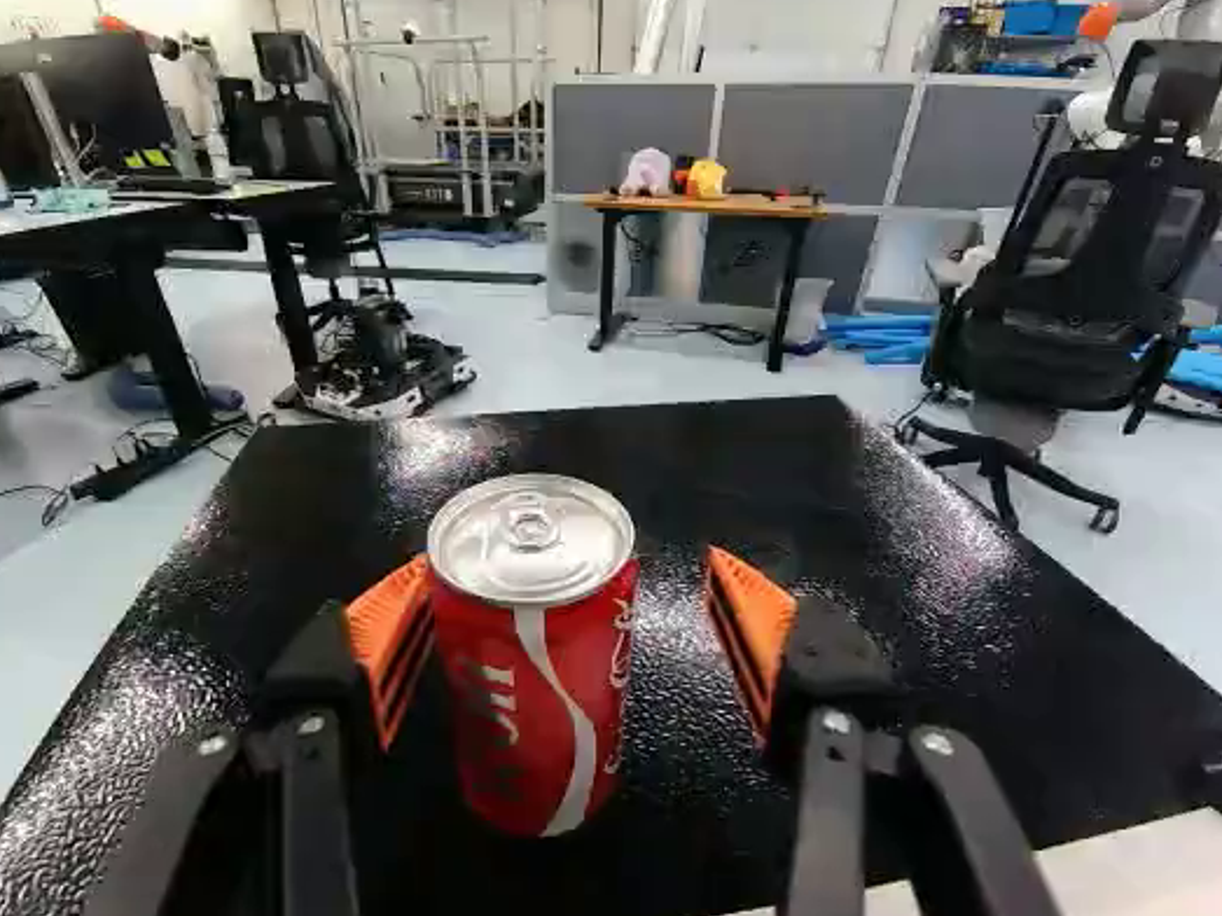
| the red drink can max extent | 11.4 centimeters |
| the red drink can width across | 5.0 centimeters |
